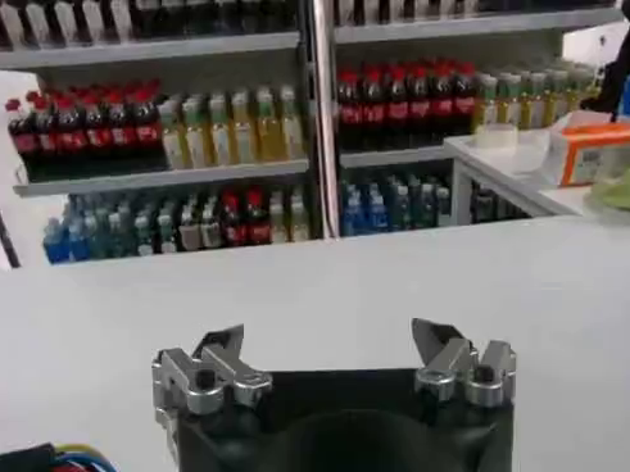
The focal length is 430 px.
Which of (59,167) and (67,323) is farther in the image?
(59,167)

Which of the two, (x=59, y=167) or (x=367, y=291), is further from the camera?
(x=59, y=167)

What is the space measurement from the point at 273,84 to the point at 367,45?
35.7 centimetres

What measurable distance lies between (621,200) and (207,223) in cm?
108.7

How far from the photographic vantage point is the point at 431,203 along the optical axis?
4.607 feet

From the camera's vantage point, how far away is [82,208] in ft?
4.968

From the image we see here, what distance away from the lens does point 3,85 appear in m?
1.746

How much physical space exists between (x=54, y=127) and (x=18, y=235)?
103.3 centimetres

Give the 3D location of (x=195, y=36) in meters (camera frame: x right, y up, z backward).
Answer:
(-0.335, 0.559, -1.201)

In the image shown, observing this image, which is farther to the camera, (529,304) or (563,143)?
(563,143)

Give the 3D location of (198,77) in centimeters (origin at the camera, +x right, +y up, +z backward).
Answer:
(-41.3, 56.0, -151.5)

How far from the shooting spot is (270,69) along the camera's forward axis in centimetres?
153.8

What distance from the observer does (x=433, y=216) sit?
4.649 feet

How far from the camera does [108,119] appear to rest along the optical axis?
1.250 meters

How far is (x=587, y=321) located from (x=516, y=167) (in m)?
0.562

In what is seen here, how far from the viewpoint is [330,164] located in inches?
47.21

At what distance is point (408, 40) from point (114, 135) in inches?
39.88

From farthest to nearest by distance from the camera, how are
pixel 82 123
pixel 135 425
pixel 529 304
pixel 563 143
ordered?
pixel 82 123 → pixel 563 143 → pixel 529 304 → pixel 135 425

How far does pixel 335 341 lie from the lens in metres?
0.400

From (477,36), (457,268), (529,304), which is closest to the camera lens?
(529,304)

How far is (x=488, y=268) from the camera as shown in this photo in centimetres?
50.6

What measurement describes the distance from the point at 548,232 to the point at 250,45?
0.952 m

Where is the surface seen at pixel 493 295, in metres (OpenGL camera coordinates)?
(0.193, -0.064, -0.454)
